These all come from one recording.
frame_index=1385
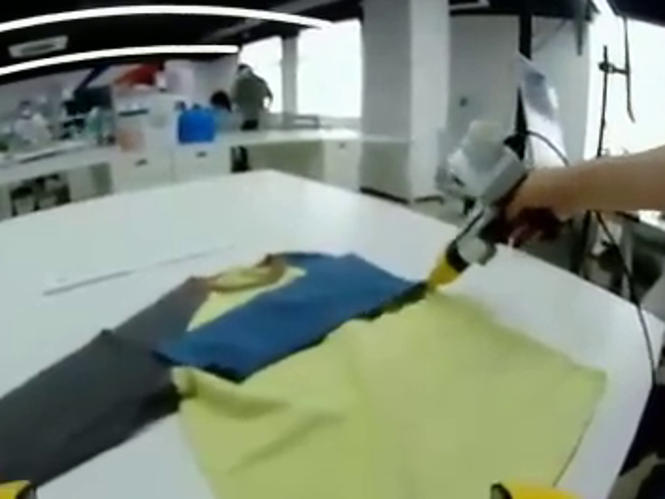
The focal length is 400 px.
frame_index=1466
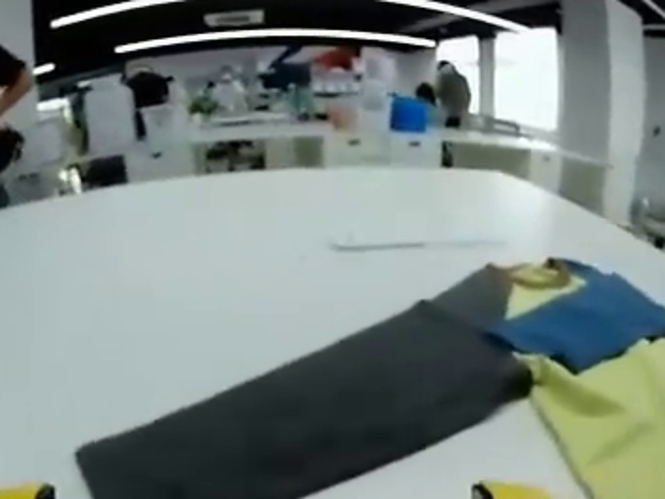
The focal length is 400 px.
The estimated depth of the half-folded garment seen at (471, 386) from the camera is 270 millimetres.
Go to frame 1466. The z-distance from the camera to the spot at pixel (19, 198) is 1945 millimetres.
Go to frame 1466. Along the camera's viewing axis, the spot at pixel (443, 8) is 4938 millimetres out.
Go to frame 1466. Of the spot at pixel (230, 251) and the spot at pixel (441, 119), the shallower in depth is the spot at pixel (230, 251).
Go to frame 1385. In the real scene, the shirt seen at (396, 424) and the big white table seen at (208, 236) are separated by 478 millimetres, point to point.
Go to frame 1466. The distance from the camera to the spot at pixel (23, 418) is 206 millimetres.
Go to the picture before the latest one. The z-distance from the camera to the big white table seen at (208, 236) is 645 millimetres.
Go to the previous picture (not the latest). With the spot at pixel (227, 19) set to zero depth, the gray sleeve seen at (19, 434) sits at -5339 millimetres.
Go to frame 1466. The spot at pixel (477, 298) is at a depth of 396 millimetres.
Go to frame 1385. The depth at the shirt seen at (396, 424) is 270 millimetres.
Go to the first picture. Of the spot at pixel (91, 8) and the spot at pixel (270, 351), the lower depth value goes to the spot at pixel (270, 351).
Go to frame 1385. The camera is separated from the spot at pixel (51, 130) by 4670 millimetres.
